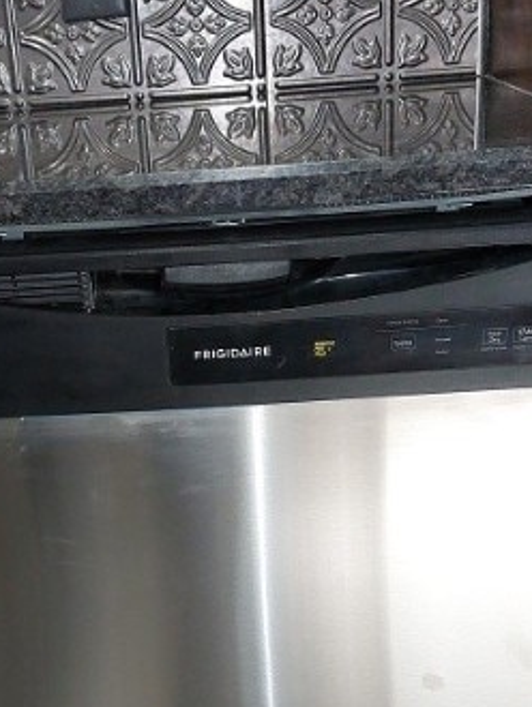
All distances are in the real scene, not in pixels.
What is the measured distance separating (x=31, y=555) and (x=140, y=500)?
124 mm

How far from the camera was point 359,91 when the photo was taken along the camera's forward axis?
1.56 m

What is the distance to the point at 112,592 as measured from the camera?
1.07 metres

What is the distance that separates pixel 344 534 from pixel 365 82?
726mm

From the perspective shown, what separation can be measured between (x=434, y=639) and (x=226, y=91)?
2.66 ft

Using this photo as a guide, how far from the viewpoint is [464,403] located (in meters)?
1.03

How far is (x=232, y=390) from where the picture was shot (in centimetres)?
103

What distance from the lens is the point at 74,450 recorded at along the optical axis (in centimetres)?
104

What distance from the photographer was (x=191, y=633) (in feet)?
3.57

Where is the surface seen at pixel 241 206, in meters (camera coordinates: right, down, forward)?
(-0.02, -0.12, 0.99)

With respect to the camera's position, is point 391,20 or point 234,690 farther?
point 391,20

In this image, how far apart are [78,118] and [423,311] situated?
0.64 meters

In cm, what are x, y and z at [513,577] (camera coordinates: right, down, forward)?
(24, 22, 108)

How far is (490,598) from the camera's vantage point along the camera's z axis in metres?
1.09

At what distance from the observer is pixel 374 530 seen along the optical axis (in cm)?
106

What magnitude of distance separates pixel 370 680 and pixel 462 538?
18 cm

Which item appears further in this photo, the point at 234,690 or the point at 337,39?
the point at 337,39

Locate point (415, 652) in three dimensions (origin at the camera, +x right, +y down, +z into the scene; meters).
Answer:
(0.15, 0.30, 1.10)

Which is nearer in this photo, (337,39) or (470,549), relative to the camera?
(470,549)

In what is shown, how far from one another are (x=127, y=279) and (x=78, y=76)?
2.05 ft

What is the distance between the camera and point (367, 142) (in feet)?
3.67
